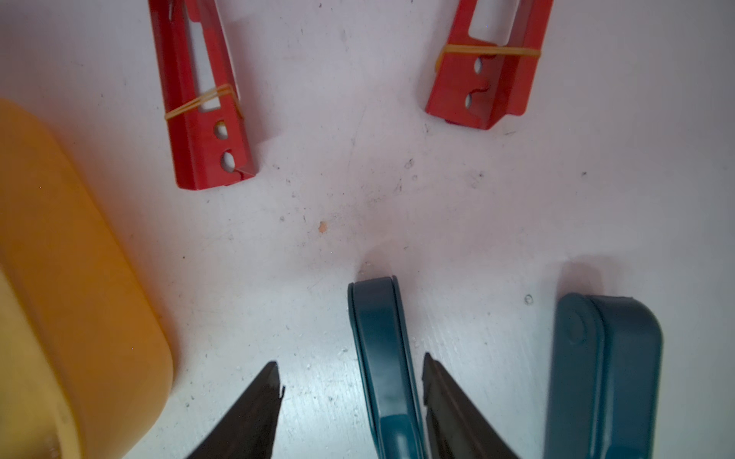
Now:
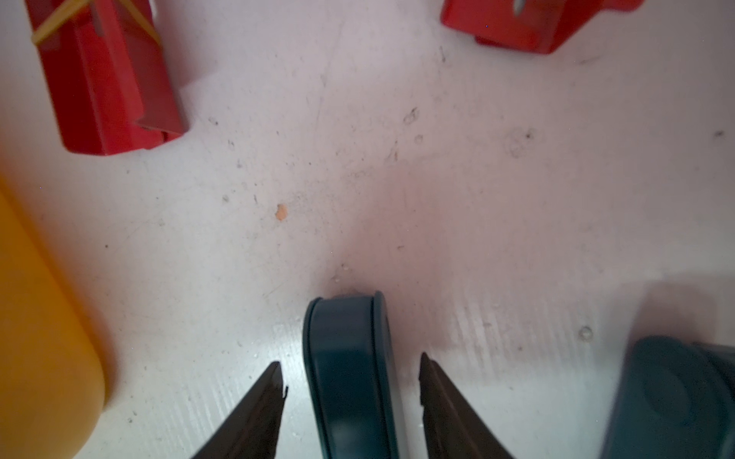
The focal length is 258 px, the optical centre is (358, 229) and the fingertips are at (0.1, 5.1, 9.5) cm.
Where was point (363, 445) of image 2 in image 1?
[392, 374]
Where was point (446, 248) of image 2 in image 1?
[435, 247]
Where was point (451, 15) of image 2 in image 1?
[431, 107]
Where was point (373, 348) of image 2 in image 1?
[396, 307]
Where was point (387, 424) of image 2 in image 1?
[407, 360]
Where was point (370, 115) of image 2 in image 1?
[383, 163]
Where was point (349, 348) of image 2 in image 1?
[380, 306]
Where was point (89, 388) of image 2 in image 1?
[160, 376]
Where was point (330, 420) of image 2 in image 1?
[369, 359]
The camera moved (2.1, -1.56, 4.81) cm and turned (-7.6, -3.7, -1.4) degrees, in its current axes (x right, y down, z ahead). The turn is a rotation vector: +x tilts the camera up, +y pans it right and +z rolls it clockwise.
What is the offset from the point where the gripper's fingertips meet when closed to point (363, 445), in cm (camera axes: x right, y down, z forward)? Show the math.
In image 1: (392, 374)
Lens distortion: small
With the camera's turn undone = (392, 374) rotated by (7.6, 3.7, 1.4) degrees = (403, 334)
Shift in y = 334 - 445 = -111 px
Pixels from centre = 334 - 229 = 105 px
Depth = (focal length × move down - pixels from centre × move ahead) / shift = (258 × (-1.56) - 105 × 4.81) / (-111) = (-402.48 - 505.05) / (-111) = -907.53 / (-111) = 8.2 cm
Right of the camera ≈ 0.1 cm
Down from the camera ≈ 6.4 cm
Offset = (right, down, depth) - fingertips = (0.1, 6.4, 8.2) - (0.1, 5.1, 9.5) = (0.0, 1.3, -1.3) cm
Between the fingers? yes
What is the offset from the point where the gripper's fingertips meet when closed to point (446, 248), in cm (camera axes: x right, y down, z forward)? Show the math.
In image 1: (435, 247)
Lens distortion: small
With the camera's turn undone = (435, 247) rotated by (7.6, 3.7, 1.4) degrees = (453, 215)
Shift in y = 215 - 248 = -33 px
Pixels from centre = 215 - 229 = -14 px
Depth = (focal length × move down - pixels from centre × move ahead) / shift = (258 × (-1.56) - (-14) × 4.81) / (-33) = (-402.48 - (-67.34)) / (-33) = -335.14 / (-33) = 10.2 cm
Right of the camera = (x - centre x) × depth / focal length = (446 - 358) × 10.2 / 258 = 3.5 cm
Down from the camera = (y - centre y) × depth / focal length = (248 - 229) × 10.2 / 258 = 0.8 cm
Offset = (right, down, depth) - fingertips = (3.5, 0.8, 10.2) - (0.1, 5.1, 9.5) = (3.4, -4.3, 0.7) cm
Between the fingers? no
